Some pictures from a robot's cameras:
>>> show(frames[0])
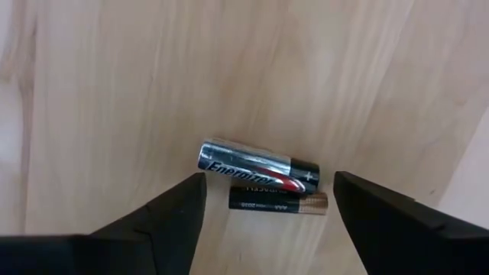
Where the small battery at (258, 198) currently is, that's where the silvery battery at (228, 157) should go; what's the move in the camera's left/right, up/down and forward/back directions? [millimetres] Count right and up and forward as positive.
[+11, -17, +8]
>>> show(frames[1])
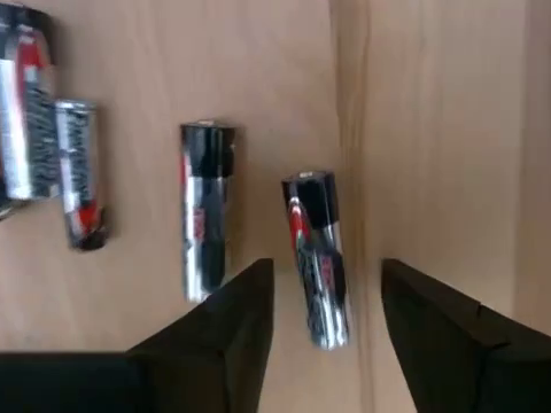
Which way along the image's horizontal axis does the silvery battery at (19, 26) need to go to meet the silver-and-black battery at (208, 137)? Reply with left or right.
right
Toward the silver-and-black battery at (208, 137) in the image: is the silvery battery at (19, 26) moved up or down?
down
